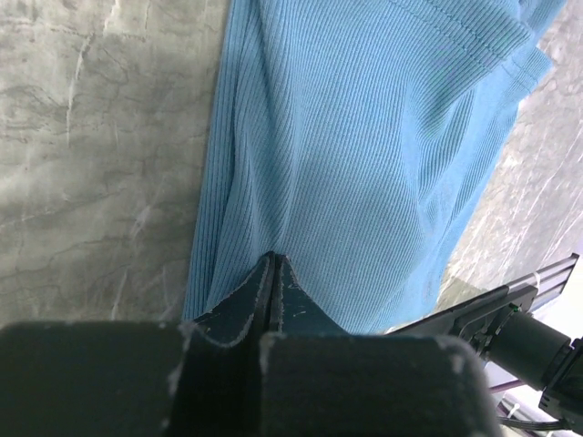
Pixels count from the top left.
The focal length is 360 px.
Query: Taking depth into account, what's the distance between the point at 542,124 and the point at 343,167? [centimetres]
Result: Approx. 22 cm.
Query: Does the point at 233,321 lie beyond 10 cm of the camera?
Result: No.
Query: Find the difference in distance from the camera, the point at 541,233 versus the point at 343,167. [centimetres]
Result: Approx. 24 cm.
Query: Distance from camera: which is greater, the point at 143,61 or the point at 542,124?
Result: The point at 542,124.
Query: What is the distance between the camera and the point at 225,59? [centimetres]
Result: Approx. 11 cm.
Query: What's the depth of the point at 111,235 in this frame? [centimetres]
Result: Approx. 11 cm.
